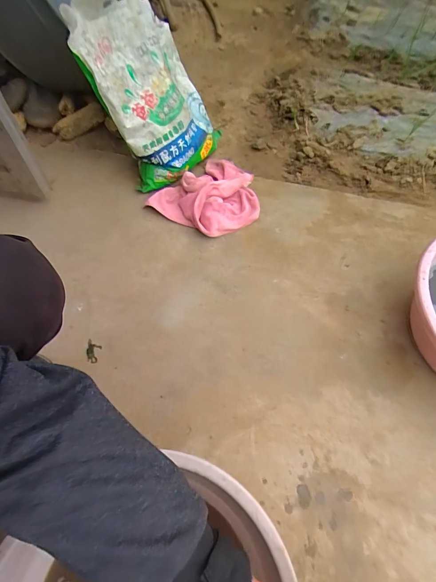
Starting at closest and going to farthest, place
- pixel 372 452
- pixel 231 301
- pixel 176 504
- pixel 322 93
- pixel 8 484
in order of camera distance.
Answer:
pixel 8 484 < pixel 176 504 < pixel 372 452 < pixel 231 301 < pixel 322 93

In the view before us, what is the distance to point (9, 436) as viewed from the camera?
0.24 metres

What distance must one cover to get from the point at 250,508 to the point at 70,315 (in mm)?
501

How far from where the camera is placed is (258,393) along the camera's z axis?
2.058ft

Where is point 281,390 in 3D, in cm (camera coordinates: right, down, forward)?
(12.1, 18.9, 63.1)

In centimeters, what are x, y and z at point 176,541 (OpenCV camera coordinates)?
(-3.2, 19.3, 25.7)

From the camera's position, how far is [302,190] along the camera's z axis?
871 mm

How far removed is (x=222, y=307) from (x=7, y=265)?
465 millimetres

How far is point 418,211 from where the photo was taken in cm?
85.5

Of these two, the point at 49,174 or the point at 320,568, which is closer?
the point at 320,568

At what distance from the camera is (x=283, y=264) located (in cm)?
76.3

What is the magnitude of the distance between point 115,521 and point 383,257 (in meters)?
0.75

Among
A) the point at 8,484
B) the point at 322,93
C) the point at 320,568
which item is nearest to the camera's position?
the point at 8,484

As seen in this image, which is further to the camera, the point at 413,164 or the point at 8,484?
the point at 413,164

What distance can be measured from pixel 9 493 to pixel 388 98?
4.256 feet

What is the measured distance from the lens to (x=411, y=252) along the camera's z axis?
30.79 inches

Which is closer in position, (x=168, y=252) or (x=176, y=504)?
(x=176, y=504)

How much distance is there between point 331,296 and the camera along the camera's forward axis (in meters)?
0.72

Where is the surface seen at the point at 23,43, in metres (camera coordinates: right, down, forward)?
(-0.477, -0.607, 0.818)

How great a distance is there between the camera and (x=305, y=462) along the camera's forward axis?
0.57m

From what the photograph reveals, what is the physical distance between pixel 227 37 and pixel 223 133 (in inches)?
25.88

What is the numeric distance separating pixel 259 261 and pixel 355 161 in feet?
1.53

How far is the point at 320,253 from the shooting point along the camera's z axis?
0.78 meters
